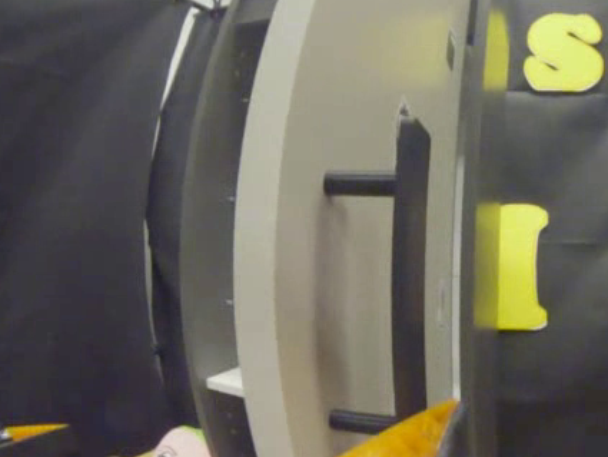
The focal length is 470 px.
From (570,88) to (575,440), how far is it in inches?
33.73

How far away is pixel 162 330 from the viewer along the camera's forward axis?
1.221m

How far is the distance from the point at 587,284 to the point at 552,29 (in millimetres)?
644

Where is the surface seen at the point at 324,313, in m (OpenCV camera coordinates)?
(0.006, 0.032, 0.156)

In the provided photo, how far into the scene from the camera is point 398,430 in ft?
0.409

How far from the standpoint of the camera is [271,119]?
0.132m

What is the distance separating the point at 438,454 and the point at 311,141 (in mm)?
111

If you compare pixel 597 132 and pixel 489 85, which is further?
pixel 597 132

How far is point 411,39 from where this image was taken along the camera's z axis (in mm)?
243

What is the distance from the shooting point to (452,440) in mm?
117

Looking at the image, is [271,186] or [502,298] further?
[502,298]

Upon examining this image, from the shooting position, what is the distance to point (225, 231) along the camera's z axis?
591 millimetres

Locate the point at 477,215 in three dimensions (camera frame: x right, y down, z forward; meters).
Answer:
(0.165, -0.014, 0.412)

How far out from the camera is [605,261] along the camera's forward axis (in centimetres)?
71.0

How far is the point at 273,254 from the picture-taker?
128 mm

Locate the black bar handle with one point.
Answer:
(411, 275)

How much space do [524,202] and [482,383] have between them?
1.621 feet

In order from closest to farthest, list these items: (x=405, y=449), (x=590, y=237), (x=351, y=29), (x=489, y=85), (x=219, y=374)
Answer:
(x=405, y=449) → (x=351, y=29) → (x=489, y=85) → (x=219, y=374) → (x=590, y=237)
